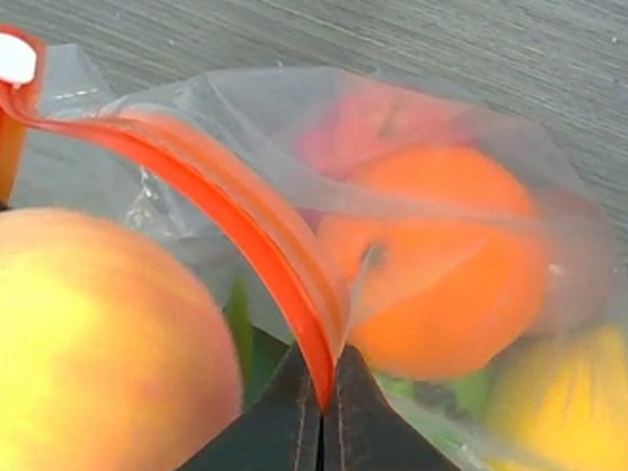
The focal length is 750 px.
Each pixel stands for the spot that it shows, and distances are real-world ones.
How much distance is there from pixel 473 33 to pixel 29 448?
0.311 m

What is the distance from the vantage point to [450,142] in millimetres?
359

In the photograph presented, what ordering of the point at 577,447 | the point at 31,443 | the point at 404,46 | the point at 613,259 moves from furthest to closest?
the point at 404,46, the point at 613,259, the point at 577,447, the point at 31,443

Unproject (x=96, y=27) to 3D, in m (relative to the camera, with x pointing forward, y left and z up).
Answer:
(0.414, 0.117, 0.112)

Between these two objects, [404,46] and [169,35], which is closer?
[404,46]

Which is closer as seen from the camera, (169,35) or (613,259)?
(613,259)

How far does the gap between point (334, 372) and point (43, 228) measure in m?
0.060

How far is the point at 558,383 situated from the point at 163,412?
230 millimetres

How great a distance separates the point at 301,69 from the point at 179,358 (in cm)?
27.3

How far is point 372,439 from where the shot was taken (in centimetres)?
9.4

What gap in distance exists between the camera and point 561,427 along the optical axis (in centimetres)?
30.5

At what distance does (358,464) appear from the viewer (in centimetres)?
8.5

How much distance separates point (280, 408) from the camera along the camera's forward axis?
0.107m

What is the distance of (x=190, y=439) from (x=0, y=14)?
371 millimetres

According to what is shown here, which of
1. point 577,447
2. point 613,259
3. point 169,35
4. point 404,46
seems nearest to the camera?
point 577,447

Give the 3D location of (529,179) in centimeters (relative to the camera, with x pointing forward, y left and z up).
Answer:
(34.8, -10.0, 2.6)

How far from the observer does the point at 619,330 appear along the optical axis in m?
0.331

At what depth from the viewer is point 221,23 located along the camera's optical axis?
0.399 meters

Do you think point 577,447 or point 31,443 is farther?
point 577,447

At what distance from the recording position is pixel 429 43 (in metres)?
0.374

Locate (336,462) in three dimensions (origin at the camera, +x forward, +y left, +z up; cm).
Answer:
(8.8, -0.3, -2.7)

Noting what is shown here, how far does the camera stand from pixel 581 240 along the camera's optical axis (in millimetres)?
338
